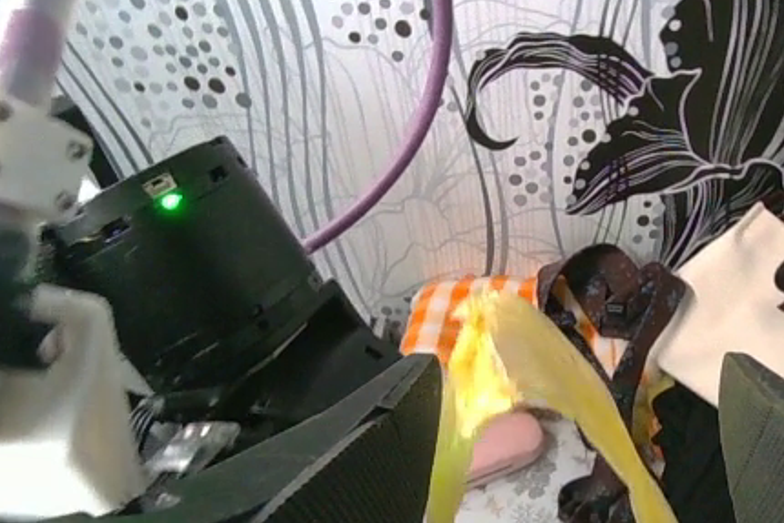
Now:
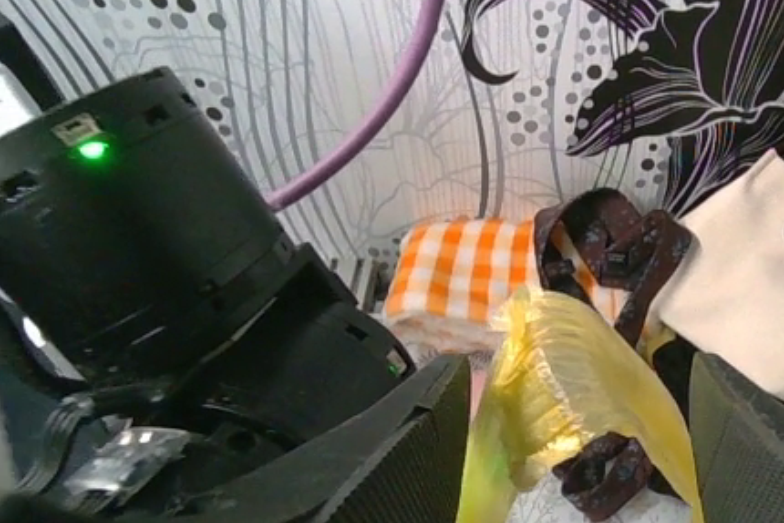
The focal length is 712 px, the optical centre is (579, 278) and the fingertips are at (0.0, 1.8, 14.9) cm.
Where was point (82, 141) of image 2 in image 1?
[163, 194]
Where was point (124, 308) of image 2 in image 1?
[189, 328]
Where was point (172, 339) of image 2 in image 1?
[225, 354]
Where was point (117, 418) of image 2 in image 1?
[182, 415]
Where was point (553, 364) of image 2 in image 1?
[496, 343]
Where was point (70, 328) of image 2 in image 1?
[147, 343]
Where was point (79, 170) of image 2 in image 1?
[160, 217]
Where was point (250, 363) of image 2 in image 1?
[287, 375]
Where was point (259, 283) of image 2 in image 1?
[295, 310]
